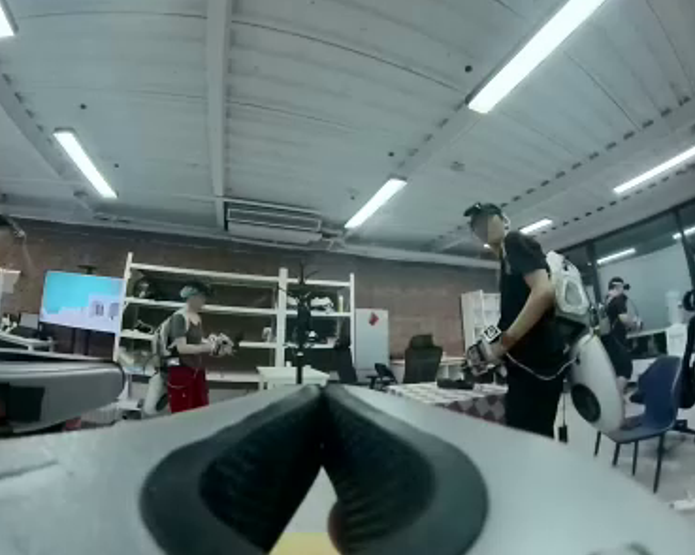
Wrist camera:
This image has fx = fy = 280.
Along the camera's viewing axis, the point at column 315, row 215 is 3.77 meters out.
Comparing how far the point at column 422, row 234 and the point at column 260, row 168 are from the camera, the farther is the point at column 422, row 234.
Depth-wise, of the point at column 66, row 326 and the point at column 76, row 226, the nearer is the point at column 66, row 326.
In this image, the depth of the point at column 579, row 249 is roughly 4.61 meters.
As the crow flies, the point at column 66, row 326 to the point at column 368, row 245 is 4.46 meters.
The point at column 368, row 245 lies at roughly 4.66 meters from the camera.
